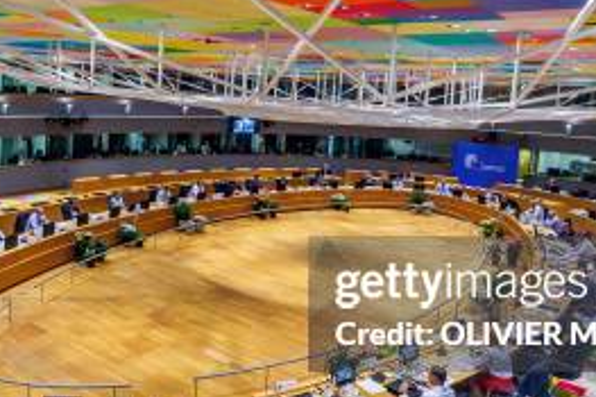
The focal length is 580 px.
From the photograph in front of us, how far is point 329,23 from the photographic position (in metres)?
7.80

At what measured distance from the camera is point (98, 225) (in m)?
15.0

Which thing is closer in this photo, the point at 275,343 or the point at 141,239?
the point at 275,343

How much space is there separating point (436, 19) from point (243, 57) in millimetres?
7243

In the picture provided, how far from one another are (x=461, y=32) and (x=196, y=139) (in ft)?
71.2

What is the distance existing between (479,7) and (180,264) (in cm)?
1025

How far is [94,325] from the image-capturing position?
1054cm

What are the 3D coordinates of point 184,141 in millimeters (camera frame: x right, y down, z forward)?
(-5967, -2955, 29014)

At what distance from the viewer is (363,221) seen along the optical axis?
21.9m

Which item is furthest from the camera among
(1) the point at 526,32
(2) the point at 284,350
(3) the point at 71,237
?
(3) the point at 71,237

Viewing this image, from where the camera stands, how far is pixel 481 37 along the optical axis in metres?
9.14

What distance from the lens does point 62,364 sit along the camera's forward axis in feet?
29.5

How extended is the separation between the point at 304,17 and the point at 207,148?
875 inches

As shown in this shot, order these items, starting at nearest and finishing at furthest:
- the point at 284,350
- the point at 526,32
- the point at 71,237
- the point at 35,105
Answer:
1. the point at 526,32
2. the point at 284,350
3. the point at 71,237
4. the point at 35,105

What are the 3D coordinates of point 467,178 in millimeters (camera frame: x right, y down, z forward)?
(5085, -754, 19745)

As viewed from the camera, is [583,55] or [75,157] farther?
[75,157]

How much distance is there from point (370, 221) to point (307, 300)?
9235mm

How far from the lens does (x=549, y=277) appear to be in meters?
14.1

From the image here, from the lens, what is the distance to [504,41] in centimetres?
972

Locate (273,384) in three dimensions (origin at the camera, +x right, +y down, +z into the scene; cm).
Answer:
(-48, 280, 922)

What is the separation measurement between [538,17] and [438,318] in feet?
20.4

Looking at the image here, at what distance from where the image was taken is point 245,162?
29.7 meters

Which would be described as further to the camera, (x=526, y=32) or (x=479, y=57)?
(x=479, y=57)
